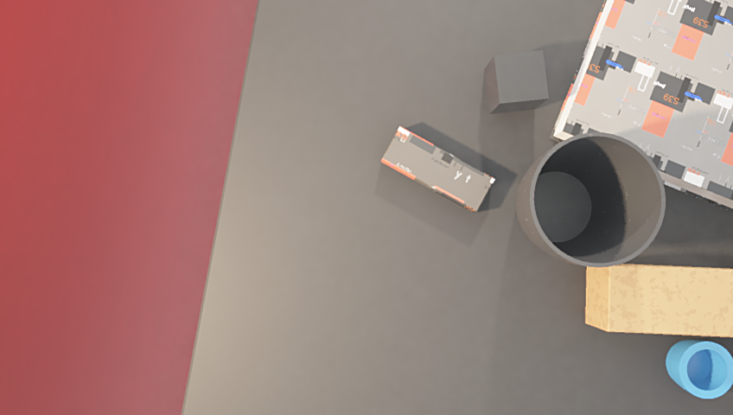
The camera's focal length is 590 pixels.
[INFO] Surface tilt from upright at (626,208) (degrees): 9
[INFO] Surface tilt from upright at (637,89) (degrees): 90
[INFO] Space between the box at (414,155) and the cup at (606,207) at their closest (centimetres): 1.6
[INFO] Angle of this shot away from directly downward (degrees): 3
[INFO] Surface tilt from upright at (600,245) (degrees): 10
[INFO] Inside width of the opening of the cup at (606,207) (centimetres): 6.8
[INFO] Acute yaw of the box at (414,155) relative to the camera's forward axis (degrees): 61
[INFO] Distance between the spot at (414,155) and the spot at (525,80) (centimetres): 8.2
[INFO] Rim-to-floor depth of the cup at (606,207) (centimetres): 6.9
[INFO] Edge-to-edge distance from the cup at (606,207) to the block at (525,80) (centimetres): 3.3
